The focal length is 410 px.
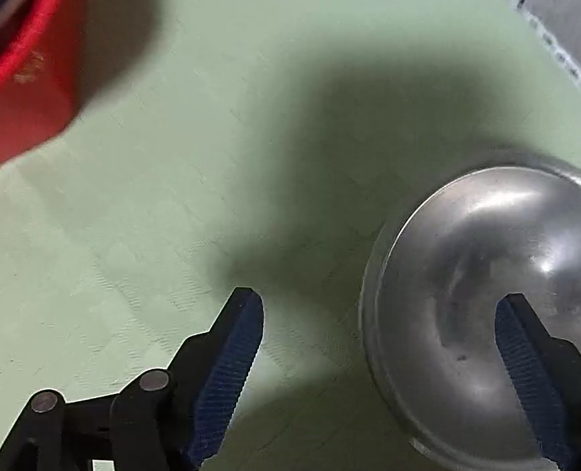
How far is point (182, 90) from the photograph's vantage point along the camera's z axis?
0.655 ft

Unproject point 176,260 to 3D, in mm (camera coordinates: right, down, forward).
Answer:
(-50, 12, 179)

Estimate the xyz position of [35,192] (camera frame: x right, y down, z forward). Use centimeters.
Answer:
(-13.6, -1.6, 19.3)

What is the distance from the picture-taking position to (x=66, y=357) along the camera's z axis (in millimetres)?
171

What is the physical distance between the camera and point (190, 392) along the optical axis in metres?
0.08

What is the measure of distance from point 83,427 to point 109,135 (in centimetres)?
15.7

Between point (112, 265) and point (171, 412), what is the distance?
4.65 inches

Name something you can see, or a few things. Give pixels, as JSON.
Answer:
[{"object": "shiny steel bowl", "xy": [482, 293]}]

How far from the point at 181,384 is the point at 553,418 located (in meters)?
0.08

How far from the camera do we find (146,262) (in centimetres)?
18.0

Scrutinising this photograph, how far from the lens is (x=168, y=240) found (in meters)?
0.18

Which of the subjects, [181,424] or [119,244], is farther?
[119,244]

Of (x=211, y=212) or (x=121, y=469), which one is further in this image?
(x=211, y=212)

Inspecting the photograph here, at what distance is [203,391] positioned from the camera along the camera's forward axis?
3.24 inches

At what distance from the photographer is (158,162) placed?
19.0 cm

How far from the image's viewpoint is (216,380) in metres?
0.09

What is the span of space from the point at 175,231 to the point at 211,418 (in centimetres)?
11.1

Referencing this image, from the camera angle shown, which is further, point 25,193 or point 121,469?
point 25,193
